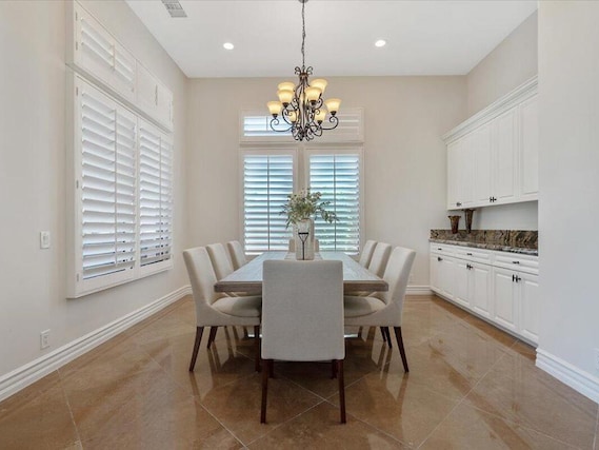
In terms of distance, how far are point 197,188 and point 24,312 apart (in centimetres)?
325

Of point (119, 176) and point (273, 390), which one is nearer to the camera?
point (273, 390)

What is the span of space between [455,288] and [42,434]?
14.5 ft

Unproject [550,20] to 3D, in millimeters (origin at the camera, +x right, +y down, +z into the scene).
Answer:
(2004, -1634, 2489)

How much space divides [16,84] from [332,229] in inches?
155

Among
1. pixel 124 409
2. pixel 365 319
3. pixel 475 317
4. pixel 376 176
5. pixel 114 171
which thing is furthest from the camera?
pixel 376 176

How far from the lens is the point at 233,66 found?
4.85 meters

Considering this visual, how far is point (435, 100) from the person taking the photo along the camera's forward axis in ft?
16.8

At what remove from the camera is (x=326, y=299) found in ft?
6.01

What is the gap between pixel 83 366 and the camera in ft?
8.50

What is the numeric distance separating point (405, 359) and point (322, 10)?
12.1 ft

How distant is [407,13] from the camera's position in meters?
3.62

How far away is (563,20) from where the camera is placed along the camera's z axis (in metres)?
2.36

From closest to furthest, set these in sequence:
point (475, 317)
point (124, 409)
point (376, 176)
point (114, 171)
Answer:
1. point (124, 409)
2. point (114, 171)
3. point (475, 317)
4. point (376, 176)

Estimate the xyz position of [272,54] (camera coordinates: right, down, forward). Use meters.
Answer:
(-0.39, -2.45, 4.48)

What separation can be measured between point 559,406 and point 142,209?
4.18 m

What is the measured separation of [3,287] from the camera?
211 centimetres

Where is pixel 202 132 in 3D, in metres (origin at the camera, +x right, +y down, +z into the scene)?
(-1.62, -1.55, 5.23)

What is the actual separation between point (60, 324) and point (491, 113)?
16.5 ft

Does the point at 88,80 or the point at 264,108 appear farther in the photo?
the point at 264,108

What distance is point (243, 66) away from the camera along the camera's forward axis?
15.9 feet

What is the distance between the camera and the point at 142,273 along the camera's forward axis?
3693 mm

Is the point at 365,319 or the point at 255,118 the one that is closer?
the point at 365,319
